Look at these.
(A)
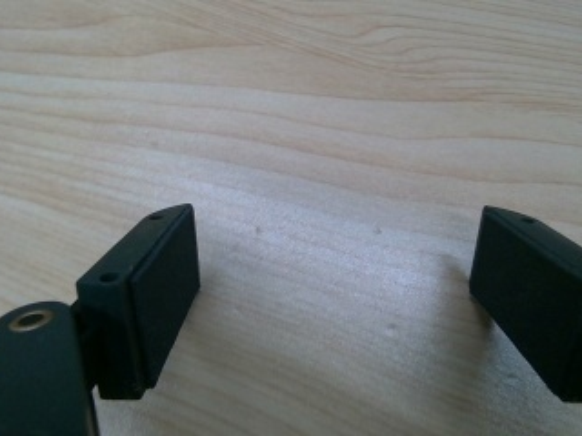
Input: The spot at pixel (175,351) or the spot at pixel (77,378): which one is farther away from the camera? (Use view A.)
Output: the spot at pixel (175,351)
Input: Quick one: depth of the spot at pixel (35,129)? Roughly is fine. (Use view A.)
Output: approximately 13cm
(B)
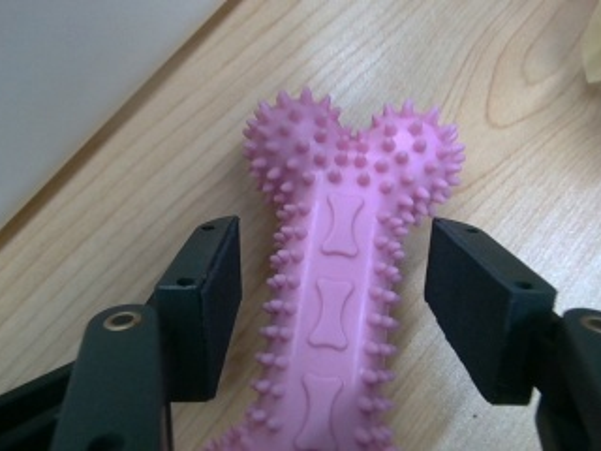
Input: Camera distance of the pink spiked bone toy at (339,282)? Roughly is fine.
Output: approximately 8cm
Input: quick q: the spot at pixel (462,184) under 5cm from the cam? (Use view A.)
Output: nope
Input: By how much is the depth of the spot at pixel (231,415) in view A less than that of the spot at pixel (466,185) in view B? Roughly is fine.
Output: 4cm
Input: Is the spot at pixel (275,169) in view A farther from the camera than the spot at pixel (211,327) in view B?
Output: yep
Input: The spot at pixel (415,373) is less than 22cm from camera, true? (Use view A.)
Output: yep
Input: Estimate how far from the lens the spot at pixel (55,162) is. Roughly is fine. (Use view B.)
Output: approximately 12cm
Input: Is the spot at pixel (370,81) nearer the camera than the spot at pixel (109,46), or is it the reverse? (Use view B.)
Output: the spot at pixel (109,46)
